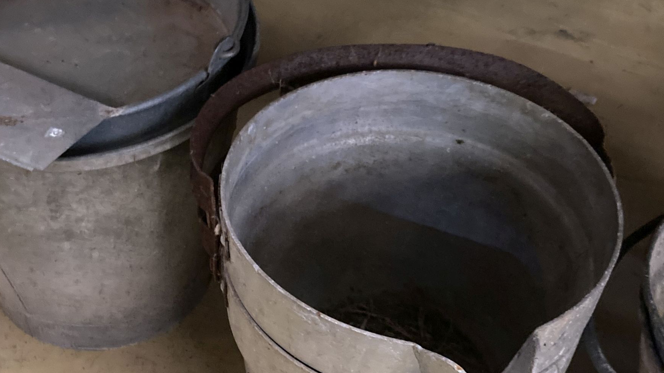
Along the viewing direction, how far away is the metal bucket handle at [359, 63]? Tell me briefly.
Maybe 788mm.
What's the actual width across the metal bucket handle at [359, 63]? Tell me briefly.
Just about 286mm.
